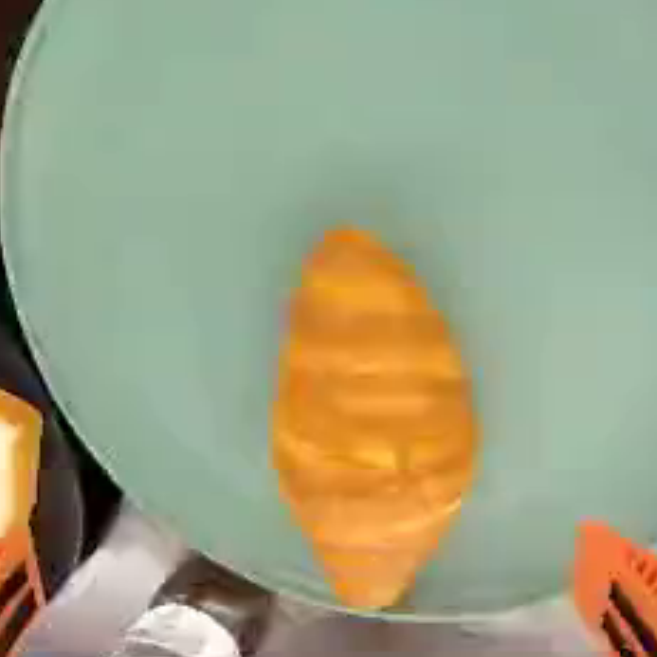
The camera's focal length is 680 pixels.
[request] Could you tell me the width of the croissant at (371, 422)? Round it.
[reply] Approximately 6 cm.
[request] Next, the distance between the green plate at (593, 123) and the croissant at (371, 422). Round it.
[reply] My estimate is 10 cm.
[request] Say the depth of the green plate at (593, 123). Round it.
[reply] Maybe 18 cm.
